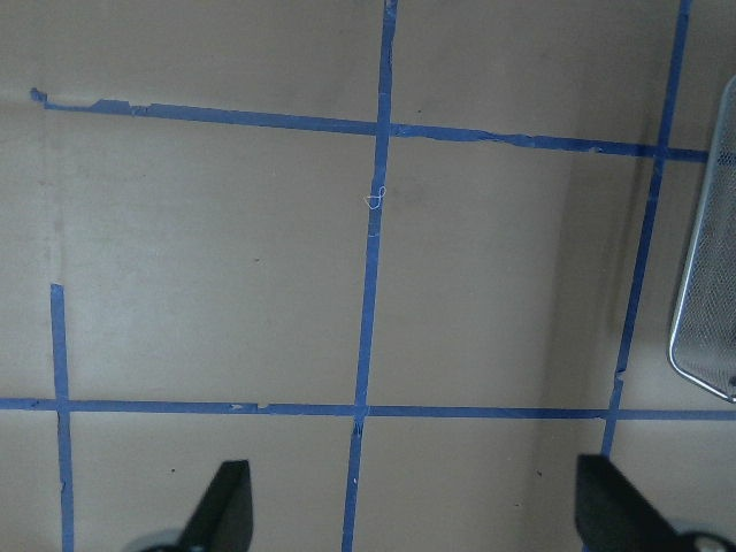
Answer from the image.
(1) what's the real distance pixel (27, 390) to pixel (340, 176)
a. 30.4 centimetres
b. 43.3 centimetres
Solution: a.
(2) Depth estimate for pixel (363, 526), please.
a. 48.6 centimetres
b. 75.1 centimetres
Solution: a.
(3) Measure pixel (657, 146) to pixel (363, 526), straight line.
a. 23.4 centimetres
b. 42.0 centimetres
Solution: b.
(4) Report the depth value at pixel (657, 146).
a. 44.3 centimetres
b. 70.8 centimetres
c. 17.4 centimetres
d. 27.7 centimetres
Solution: a.
